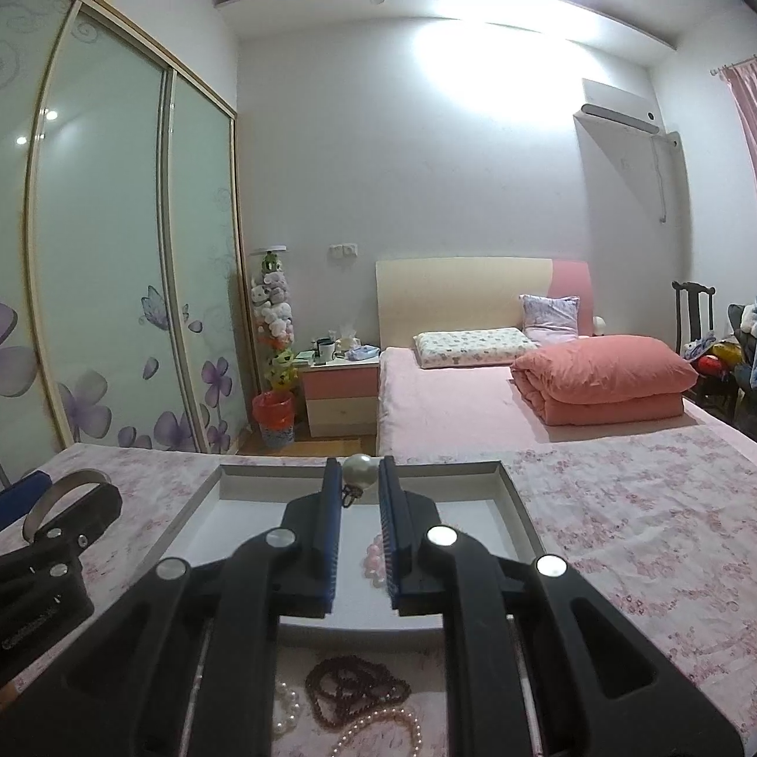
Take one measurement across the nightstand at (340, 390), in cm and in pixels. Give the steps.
Real size ≈ 47.6 cm
Edges: (339, 358), (342, 435)
Size in pixels = √((342 - 339)² + (435 - 358)²) = 77 px
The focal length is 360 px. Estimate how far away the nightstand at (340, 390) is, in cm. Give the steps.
Distance from the camera = focal length · real size / size in pixels = 360 · 47.6 / 77 = 222.5 cm
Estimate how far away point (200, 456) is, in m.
0.503
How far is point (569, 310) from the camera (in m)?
2.036
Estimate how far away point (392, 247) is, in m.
2.201
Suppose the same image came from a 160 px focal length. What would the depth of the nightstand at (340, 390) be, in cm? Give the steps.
Distance from the camera = focal length · real size / size in pixels = 160 · 47.6 / 77 = 98.9 cm
